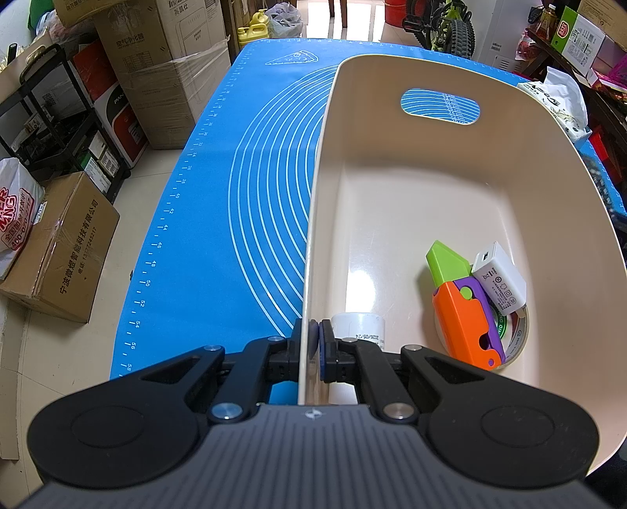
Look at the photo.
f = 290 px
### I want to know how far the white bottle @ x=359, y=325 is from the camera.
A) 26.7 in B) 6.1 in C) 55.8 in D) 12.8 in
B

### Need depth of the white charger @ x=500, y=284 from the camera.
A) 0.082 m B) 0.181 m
B

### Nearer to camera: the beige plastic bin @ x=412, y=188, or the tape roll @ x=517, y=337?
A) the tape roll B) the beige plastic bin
A

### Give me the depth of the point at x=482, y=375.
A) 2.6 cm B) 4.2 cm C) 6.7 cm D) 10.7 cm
C

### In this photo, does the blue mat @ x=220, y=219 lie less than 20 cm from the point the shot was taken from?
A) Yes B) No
B

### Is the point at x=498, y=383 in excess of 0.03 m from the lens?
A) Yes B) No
A

